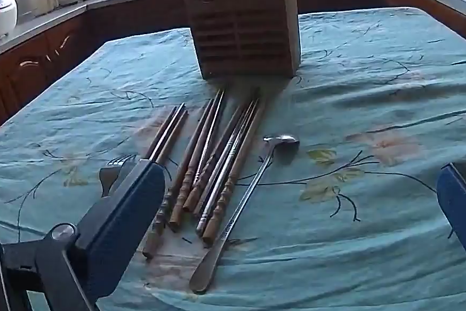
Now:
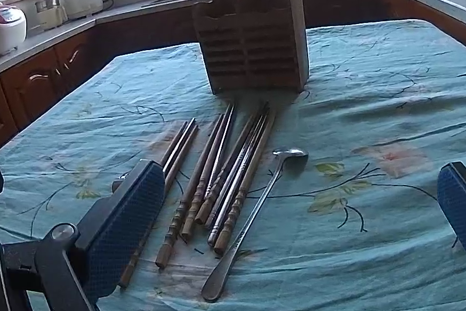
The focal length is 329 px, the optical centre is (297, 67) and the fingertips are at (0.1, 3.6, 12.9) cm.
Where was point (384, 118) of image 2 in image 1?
[377, 105]
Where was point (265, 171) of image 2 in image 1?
[255, 157]
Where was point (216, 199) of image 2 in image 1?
[204, 186]
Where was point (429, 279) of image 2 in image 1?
[425, 271]
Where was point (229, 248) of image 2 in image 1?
[218, 237]
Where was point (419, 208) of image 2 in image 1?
[414, 198]
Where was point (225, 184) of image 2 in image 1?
[214, 171]
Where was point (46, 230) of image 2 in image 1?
[40, 225]
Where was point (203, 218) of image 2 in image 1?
[191, 206]
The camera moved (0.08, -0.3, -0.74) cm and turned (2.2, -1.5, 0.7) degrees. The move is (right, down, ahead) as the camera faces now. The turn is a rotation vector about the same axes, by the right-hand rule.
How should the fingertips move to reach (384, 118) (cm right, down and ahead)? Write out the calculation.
Same point in image 1: (377, 105)
Lens distortion: small
With the camera's turn undone = (377, 105) rotated by (-2.2, 1.5, -0.7) degrees = (387, 117)
Disparity in x = 387 - 384 = 3 px, too small to triangulate
Depth: about 33.8 cm
Right of the camera: about 9.2 cm
Down from the camera: about 5.4 cm
Offset = (right, down, depth) - fingertips = (9.2, 5.4, 33.8) - (0.1, 3.6, 12.9) = (9.1, 1.8, 20.9) cm
Between the fingers? no
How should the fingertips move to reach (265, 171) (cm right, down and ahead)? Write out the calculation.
Same point in image 1: (255, 157)
Lens distortion: small
With the camera's turn undone = (255, 157) rotated by (-2.2, 1.5, -0.7) degrees = (264, 171)
Disparity in x = 264 - 265 = -1 px, too small to triangulate
Depth: about 28.4 cm
Right of the camera: about -2.9 cm
Down from the camera: about 9.3 cm
Offset = (right, down, depth) - fingertips = (-2.9, 9.3, 28.4) - (0.1, 3.6, 12.9) = (-3.0, 5.7, 15.5) cm
Between the fingers? no
